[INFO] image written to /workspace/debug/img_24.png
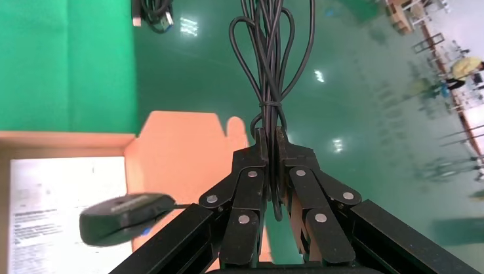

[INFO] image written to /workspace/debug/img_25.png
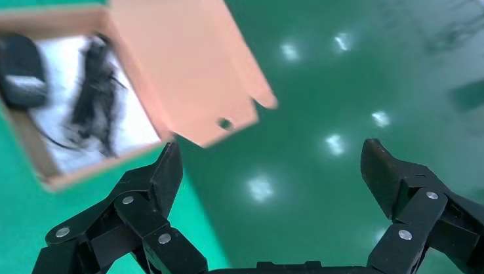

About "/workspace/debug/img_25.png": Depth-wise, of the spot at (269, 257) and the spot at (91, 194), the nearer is the spot at (91, 194).
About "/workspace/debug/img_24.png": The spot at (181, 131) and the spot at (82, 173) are 0.167 m apart.
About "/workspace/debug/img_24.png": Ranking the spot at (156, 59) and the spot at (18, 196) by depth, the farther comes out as the spot at (156, 59).
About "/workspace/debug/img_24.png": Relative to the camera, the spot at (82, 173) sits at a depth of 0.450 m.
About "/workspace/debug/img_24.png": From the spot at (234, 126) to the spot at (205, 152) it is 0.098 m.
